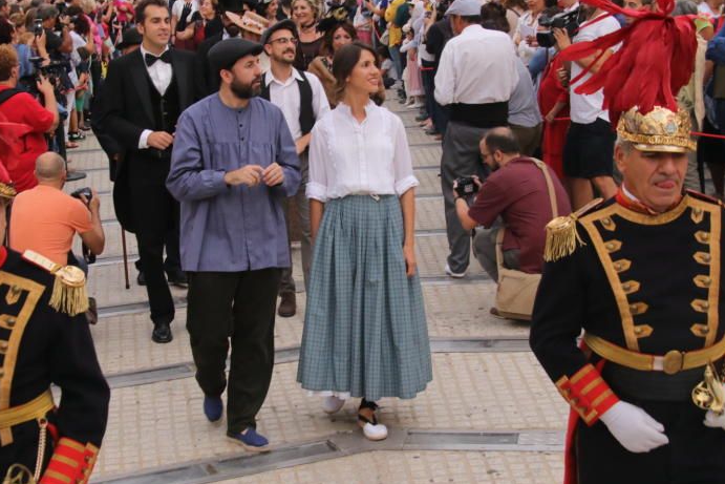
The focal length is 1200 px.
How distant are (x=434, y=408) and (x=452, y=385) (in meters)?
0.35

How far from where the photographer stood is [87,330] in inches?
144

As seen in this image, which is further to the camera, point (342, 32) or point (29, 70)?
point (29, 70)

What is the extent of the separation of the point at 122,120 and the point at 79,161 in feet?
24.2

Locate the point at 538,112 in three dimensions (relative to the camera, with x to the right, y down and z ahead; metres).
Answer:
(1.38, -1.01, 9.39)

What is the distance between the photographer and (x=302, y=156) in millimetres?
8504

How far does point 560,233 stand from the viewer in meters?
3.70

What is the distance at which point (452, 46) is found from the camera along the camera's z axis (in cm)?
882

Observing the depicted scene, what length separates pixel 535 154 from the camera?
10.1 meters

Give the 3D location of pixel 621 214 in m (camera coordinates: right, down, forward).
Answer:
(0.79, -0.08, 3.67)

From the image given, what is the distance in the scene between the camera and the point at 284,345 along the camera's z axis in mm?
7607

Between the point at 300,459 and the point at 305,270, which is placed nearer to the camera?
the point at 300,459

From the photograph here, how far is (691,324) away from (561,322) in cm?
38

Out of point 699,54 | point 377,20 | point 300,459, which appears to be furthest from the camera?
point 377,20

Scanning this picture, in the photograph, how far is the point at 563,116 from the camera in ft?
30.9

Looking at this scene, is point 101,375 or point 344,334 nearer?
point 101,375

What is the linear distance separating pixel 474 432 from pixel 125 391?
2.10 m

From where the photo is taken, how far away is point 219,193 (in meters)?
5.85

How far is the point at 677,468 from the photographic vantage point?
3585 millimetres

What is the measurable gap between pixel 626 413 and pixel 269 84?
5.01 metres

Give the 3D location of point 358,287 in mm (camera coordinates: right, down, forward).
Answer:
(-21, 225, 5993)

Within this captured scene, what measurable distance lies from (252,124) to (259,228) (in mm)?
530

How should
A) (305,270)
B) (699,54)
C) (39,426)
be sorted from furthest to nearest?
(699,54) > (305,270) > (39,426)
